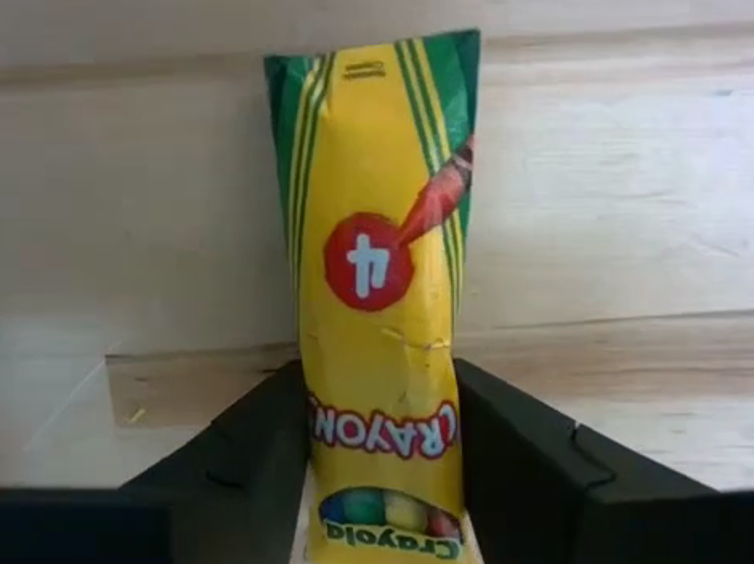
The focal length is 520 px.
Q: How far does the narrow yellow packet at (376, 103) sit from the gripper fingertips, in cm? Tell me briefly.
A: The distance separating the narrow yellow packet at (376, 103) from the fingertips is 5.6 centimeters.
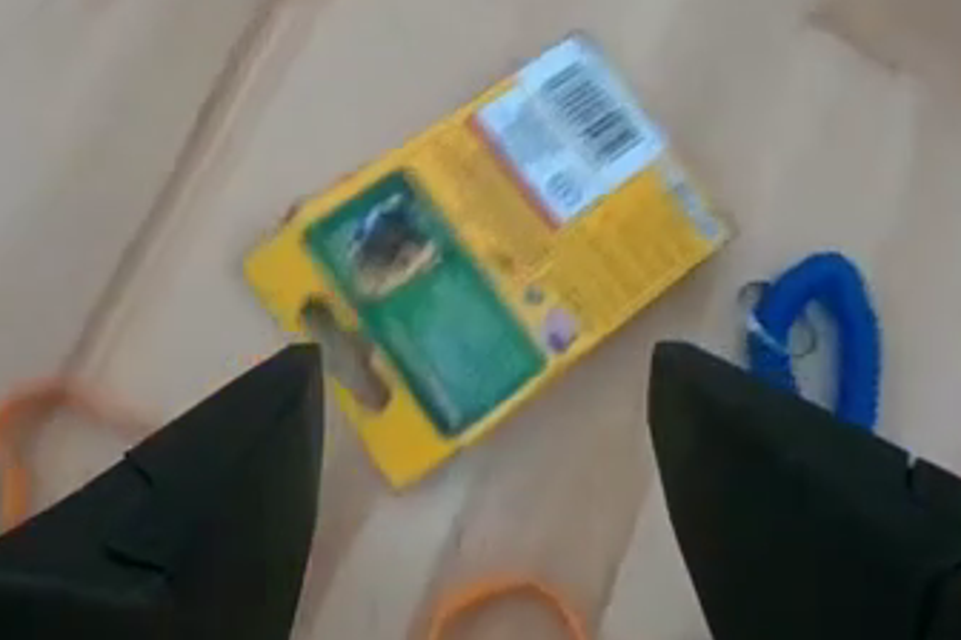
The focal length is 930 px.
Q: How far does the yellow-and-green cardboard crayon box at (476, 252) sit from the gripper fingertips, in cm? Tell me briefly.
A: The distance separating the yellow-and-green cardboard crayon box at (476, 252) from the fingertips is 12.5 centimeters.
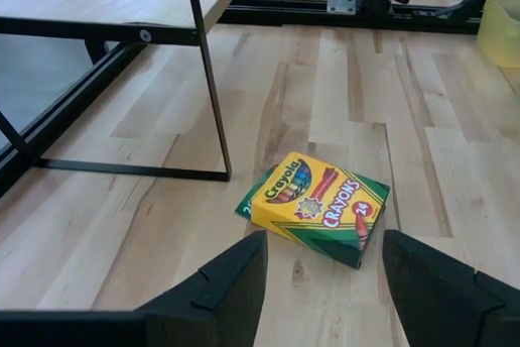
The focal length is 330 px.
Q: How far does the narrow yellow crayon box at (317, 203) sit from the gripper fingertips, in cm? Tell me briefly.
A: The distance separating the narrow yellow crayon box at (317, 203) from the fingertips is 15.5 centimeters.
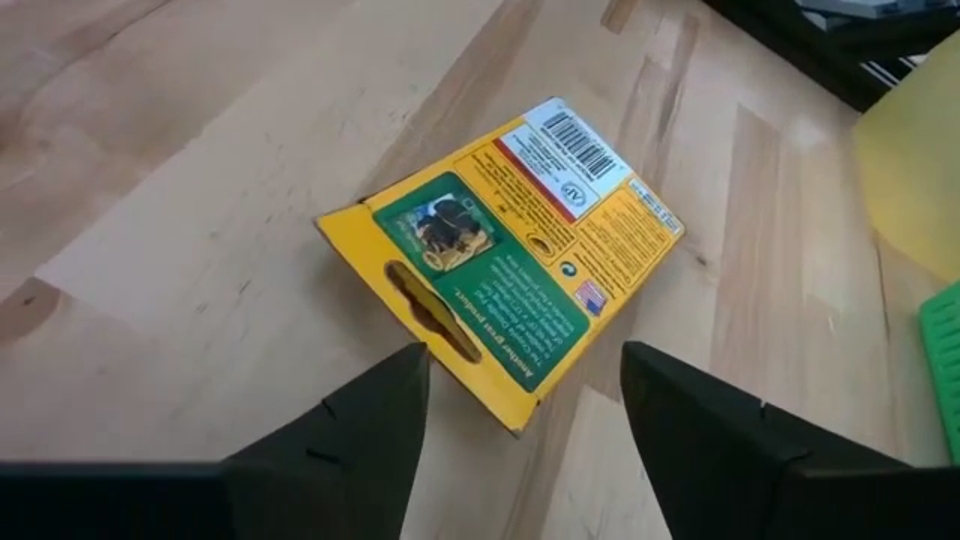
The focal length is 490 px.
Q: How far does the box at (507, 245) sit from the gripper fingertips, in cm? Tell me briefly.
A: The distance separating the box at (507, 245) from the fingertips is 3.3 centimeters.
